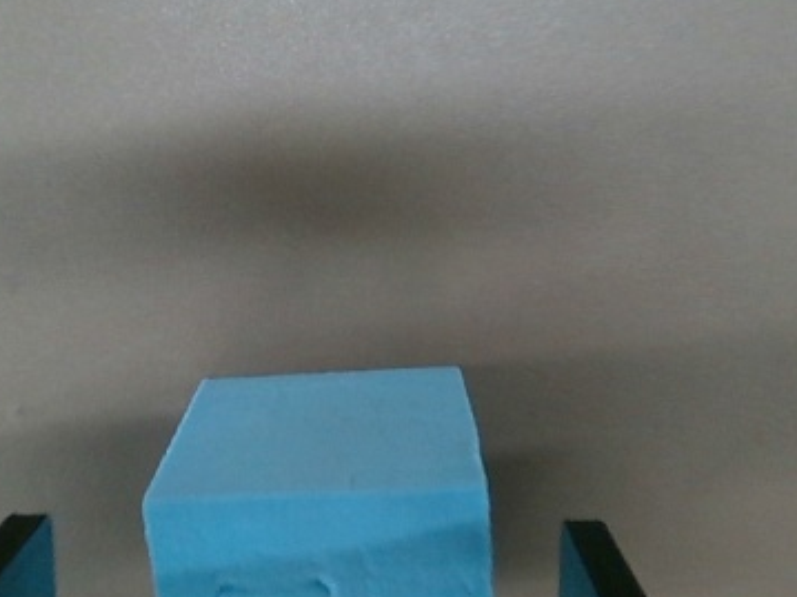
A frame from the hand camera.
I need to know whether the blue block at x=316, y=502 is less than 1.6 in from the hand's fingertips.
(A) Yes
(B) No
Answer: (A) Yes
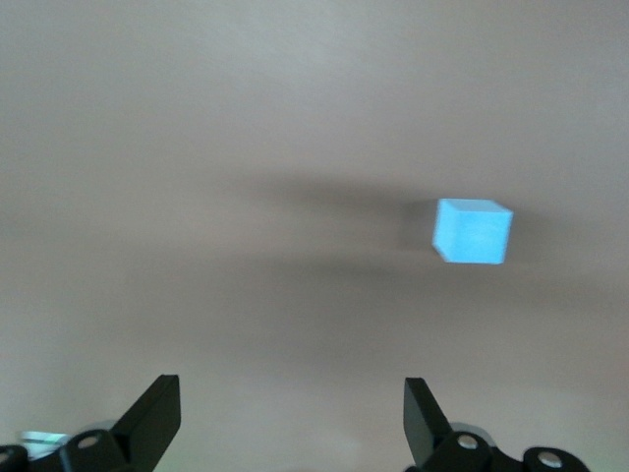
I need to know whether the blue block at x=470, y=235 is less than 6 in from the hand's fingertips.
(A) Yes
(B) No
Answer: (B) No
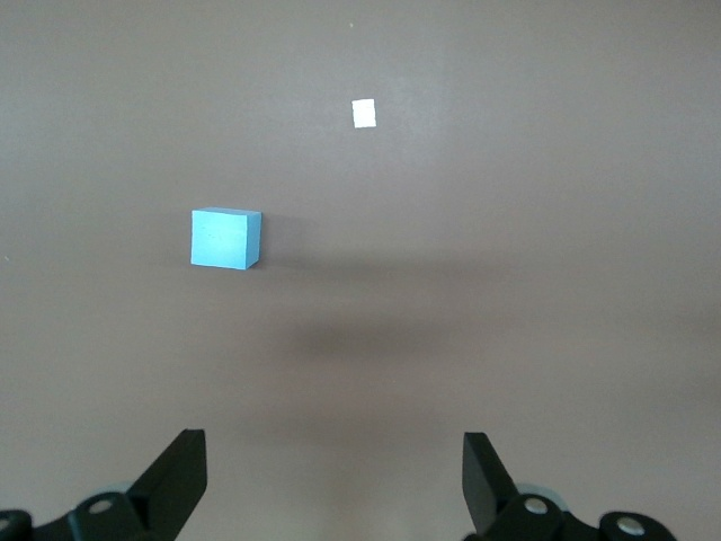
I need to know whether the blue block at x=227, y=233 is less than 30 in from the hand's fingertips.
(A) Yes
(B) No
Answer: (A) Yes
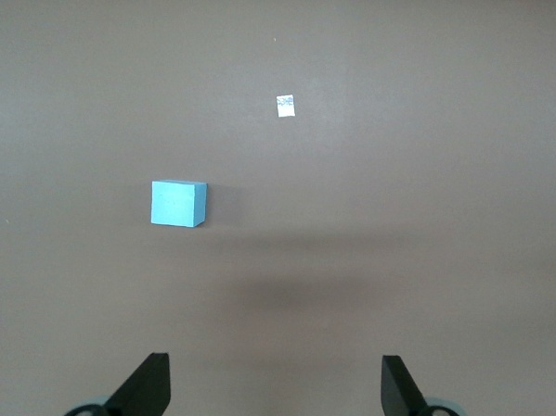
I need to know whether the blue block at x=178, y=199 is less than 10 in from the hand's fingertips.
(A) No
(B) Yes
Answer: (A) No
